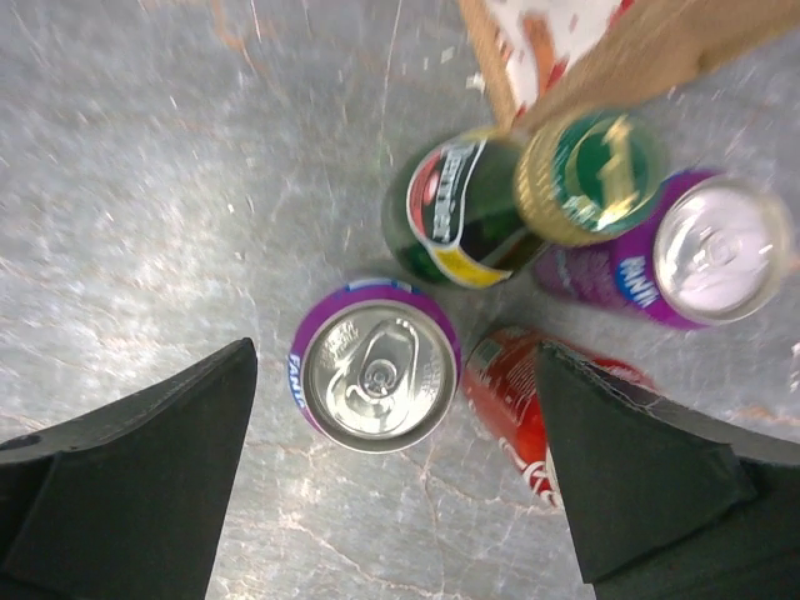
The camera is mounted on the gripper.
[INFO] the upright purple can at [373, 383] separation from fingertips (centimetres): 1.6
